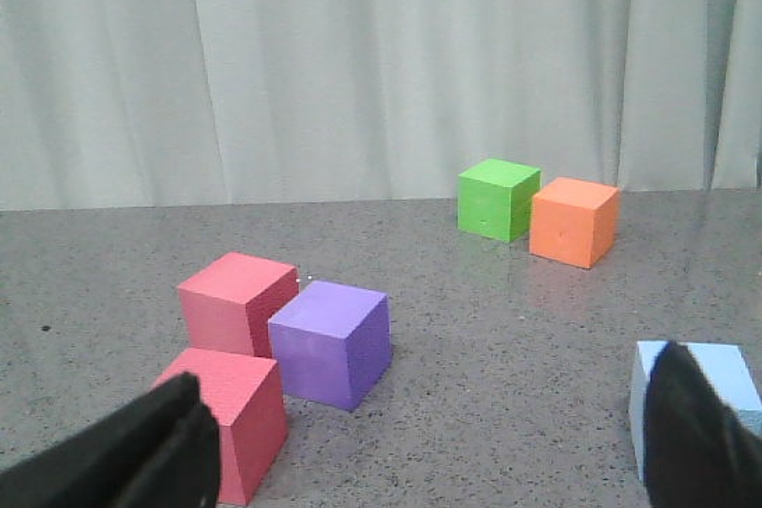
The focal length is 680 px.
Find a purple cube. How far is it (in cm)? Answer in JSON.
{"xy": [330, 335], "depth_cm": 43.7}
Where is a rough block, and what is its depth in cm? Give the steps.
Pixel: (240, 387)
Edges: (203, 351), (268, 468)
Apparent size = √((268 - 203)² + (468 - 351)²) = 134 px
Real size ≈ 8.1 cm
Distance = focal length · real size / apparent size = 680 · 8.1 / 134 = 41.1 cm
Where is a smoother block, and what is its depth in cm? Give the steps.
Pixel: (575, 215)
Edges: (531, 213), (615, 230)
Apparent size = √((615 - 531)² + (230 - 213)²) = 86 px
Real size ≈ 8.3 cm
Distance = focal length · real size / apparent size = 680 · 8.3 / 86 = 65.6 cm
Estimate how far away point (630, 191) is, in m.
0.790
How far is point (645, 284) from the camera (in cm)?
60.5
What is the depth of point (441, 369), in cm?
50.4
